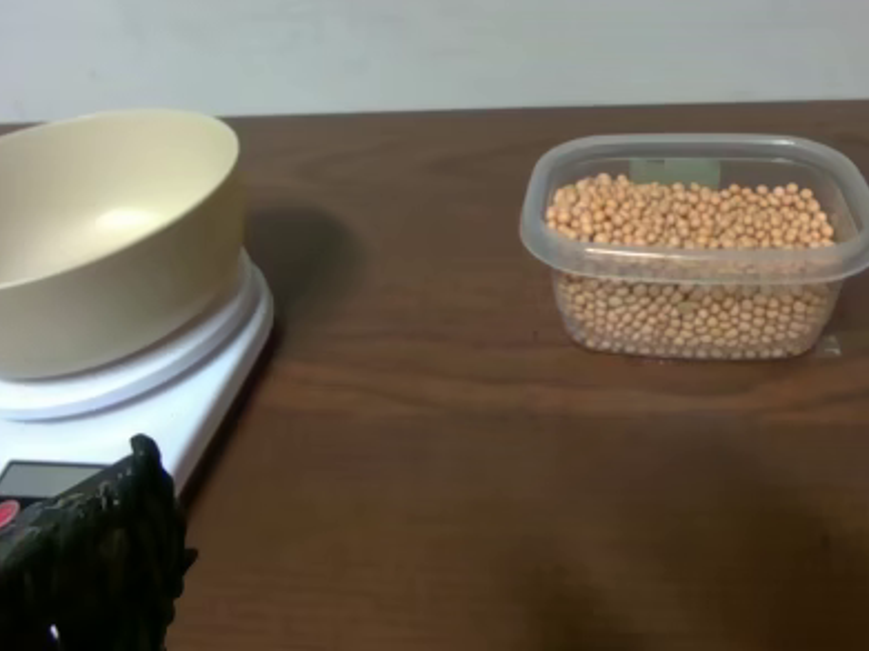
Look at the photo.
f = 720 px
**keeping the gripper still, which horizontal direction in the frame should the bowl seen at (x=45, y=249) go to line up with it?**
Right

**Does moving the gripper forward 400 mm result in the fingertips passing the bowl seen at (x=45, y=249)? Write 1 for yes and 0 for no.**
1

